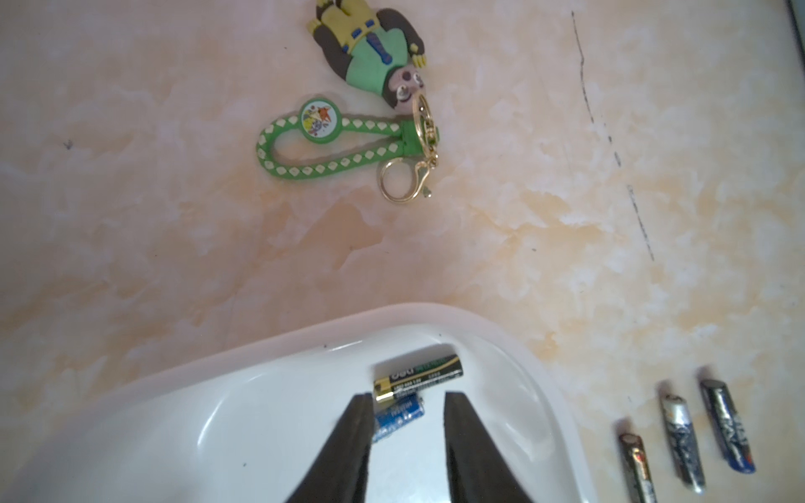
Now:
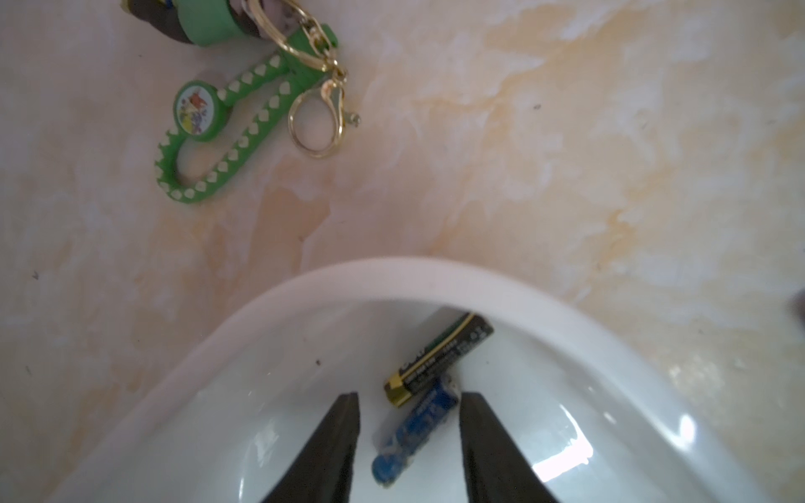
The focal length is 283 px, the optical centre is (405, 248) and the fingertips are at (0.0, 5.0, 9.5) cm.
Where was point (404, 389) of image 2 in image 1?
[390, 393]
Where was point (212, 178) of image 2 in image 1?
[307, 171]
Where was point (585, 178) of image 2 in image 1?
[543, 304]
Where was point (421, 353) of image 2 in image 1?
[411, 371]
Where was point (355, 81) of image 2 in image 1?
[437, 169]
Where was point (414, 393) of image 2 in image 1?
[395, 398]
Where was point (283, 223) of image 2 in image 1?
[342, 229]
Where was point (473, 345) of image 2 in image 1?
[447, 380]
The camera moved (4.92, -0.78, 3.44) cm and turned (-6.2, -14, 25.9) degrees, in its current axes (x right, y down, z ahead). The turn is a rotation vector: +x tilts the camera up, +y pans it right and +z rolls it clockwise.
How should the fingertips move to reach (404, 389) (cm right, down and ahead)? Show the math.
Match in image 1: (390, 393)
Lens distortion: small
With the camera's turn undone = (390, 393) rotated by (6.2, 14, -25.9) degrees = (515, 339)
Shift in x = 515 − 404 = 111 px
Pixels from centre = 515 − 405 = 110 px
Depth = (focal length × move right − pixels from centre × move ahead) / shift = (283 × 4.92 − 110 × 3.44) / 111 = (1392.36 − 378.4) / 111 = 1013.96 / 111 = 9.1 cm
Right of the camera ≈ 0.0 cm
Down from the camera ≈ 4.2 cm
From the fingertips = (right, down, depth) − fingertips = (0.0, 4.2, 9.1) − (0.0, 5.0, 9.5) = (0.0, -0.8, -0.4) cm
Would closing now pinch that exact spot? yes
